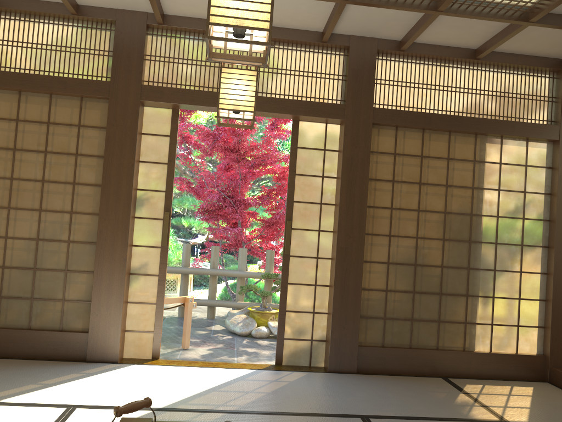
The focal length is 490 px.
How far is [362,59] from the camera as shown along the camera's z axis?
14.3 ft

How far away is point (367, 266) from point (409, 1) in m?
2.21

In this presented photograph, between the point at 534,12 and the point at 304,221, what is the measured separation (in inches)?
96.1

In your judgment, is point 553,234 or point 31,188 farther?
point 553,234

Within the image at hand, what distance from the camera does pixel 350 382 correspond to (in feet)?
13.0

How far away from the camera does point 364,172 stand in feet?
14.2

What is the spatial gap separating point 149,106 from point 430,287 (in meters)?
3.03

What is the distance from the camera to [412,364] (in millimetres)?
4367

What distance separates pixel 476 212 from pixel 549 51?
5.23ft

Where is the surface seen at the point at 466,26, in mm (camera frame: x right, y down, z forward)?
(1537, -1528, 4028)

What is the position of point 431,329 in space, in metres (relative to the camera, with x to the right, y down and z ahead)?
(1.38, 1.08, 4.44)

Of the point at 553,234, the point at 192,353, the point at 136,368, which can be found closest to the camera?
the point at 136,368

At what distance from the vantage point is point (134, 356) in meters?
4.28

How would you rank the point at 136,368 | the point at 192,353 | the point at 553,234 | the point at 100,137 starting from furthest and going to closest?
the point at 192,353 > the point at 553,234 > the point at 100,137 > the point at 136,368

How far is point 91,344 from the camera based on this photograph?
4051 millimetres

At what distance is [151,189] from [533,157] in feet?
11.7

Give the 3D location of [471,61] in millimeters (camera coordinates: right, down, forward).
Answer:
(1773, -1389, 4538)

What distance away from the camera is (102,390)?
3.38m

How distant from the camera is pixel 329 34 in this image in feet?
13.7

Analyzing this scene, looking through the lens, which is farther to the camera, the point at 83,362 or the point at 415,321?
the point at 415,321

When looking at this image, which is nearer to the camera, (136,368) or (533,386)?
(136,368)

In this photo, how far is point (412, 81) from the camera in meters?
4.51

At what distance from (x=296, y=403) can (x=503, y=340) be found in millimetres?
2247
